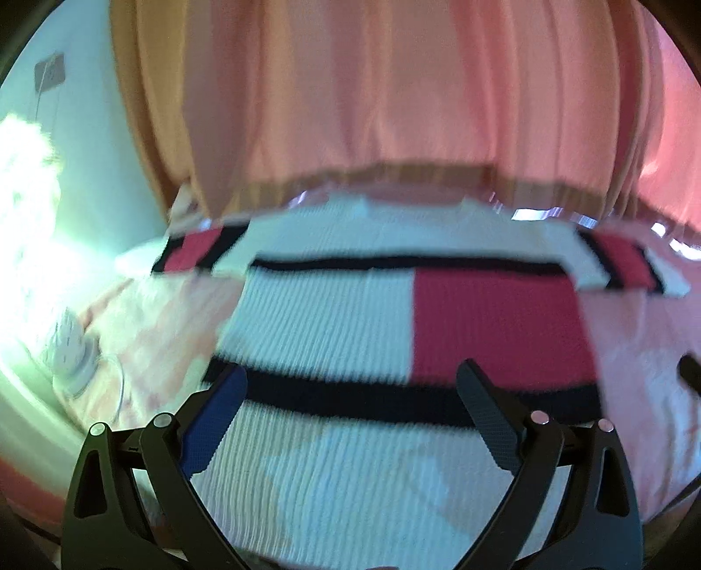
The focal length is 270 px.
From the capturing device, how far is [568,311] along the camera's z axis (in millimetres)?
261

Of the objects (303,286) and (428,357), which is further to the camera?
(303,286)

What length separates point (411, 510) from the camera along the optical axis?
0.515ft

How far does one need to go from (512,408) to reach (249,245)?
470 mm

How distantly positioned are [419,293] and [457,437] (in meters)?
0.182

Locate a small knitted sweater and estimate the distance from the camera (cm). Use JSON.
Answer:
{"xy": [333, 325], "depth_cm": 31.2}

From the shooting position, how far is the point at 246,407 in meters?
0.244

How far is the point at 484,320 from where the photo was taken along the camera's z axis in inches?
11.17

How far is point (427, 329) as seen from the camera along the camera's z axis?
28.9cm

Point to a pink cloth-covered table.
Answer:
(649,351)

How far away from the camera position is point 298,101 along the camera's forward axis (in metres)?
0.417

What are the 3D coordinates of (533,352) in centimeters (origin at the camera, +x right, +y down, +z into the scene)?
(20.3, 7.3, 23.9)

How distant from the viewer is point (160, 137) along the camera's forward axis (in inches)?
16.89

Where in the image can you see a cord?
[121, 377]

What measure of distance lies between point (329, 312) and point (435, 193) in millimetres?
358

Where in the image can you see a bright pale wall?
(88, 154)

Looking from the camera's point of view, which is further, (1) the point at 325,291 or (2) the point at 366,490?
(1) the point at 325,291

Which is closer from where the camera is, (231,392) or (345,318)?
(231,392)

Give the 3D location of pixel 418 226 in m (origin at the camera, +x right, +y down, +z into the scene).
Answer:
(0.120, -0.102, 0.443)

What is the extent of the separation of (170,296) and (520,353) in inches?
20.22

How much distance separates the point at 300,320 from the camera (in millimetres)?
323
